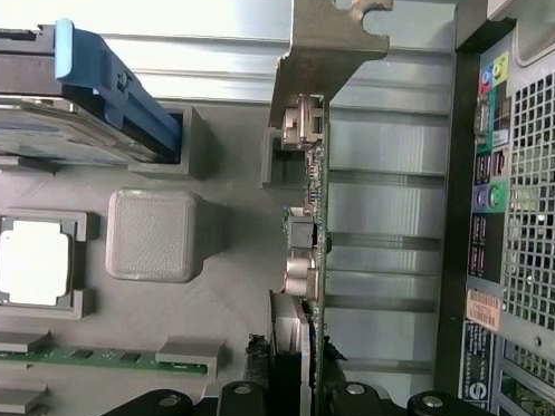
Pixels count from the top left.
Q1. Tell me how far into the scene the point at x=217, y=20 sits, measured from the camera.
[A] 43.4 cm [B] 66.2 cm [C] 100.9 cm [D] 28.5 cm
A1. D

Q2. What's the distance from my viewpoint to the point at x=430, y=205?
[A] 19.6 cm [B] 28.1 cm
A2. B

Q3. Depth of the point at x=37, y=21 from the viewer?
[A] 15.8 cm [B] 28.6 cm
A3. B

